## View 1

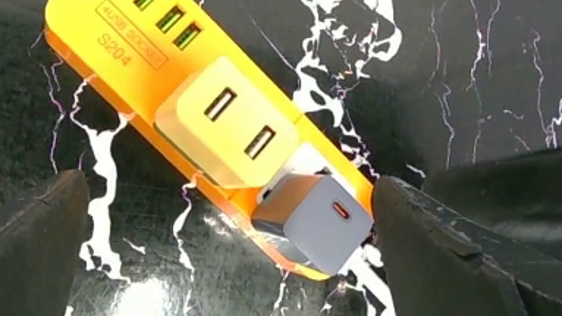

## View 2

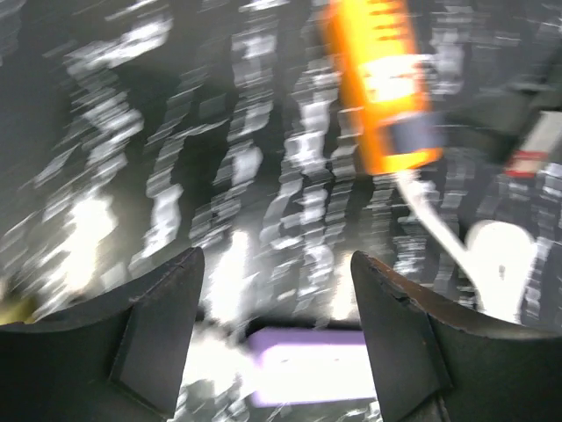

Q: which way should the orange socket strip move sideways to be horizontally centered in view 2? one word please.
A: Left
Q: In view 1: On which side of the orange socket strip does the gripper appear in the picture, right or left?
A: Right
